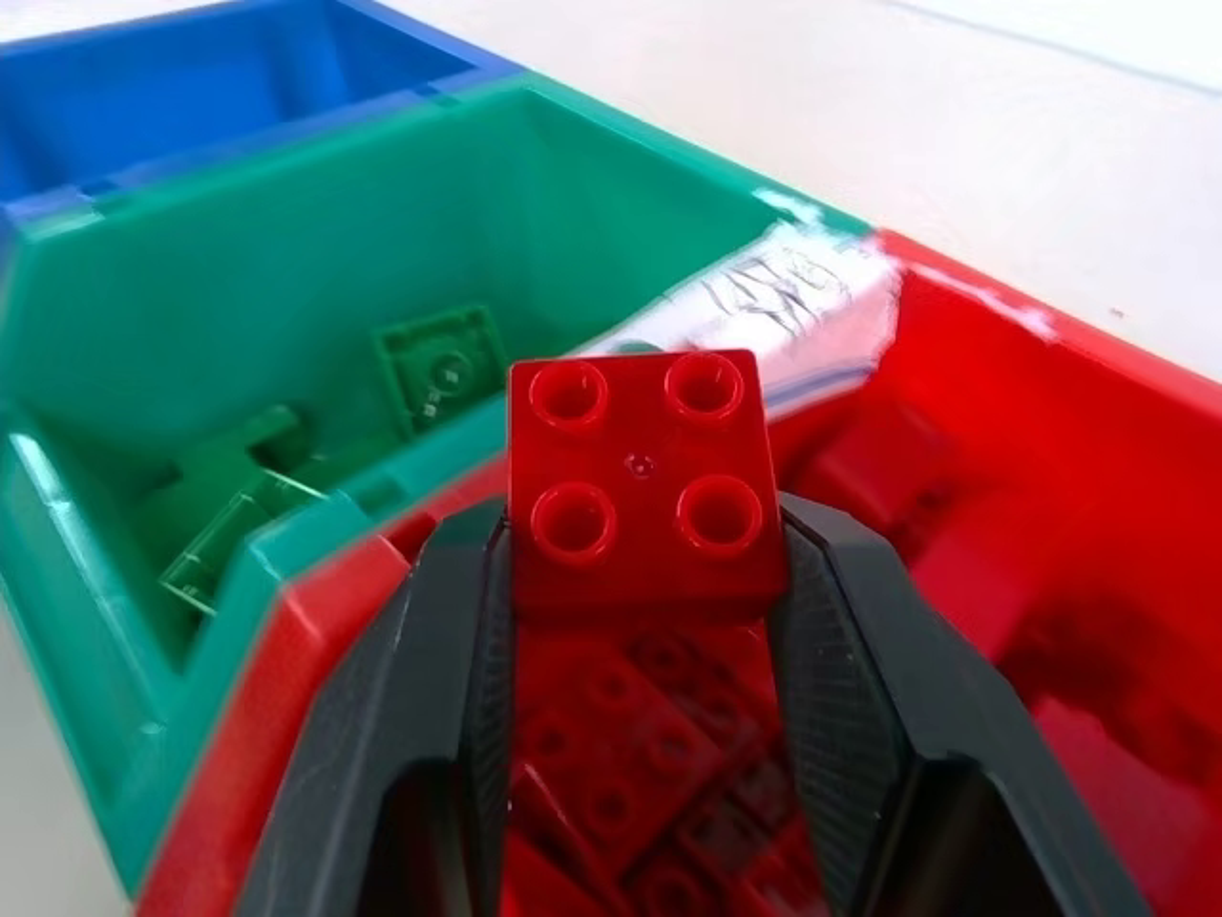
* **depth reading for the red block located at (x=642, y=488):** 89 mm
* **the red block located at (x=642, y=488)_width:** 31 mm
